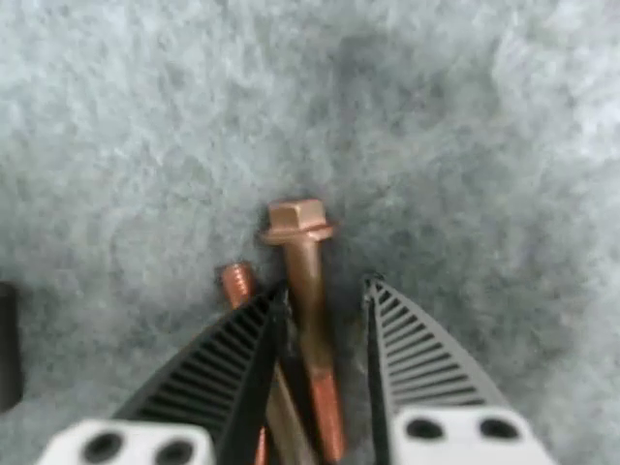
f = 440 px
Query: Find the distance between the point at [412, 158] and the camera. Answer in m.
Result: It's 0.116 metres away.
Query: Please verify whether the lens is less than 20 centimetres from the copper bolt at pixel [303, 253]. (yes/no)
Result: Yes.
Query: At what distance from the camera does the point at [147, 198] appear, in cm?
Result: Roughly 12.3 centimetres from the viewpoint.
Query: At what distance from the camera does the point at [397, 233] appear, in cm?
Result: I'd estimate 11.9 centimetres.
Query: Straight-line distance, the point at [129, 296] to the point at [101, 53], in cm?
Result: The distance is about 6.8 centimetres.
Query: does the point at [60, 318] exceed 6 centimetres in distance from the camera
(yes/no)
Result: Yes.
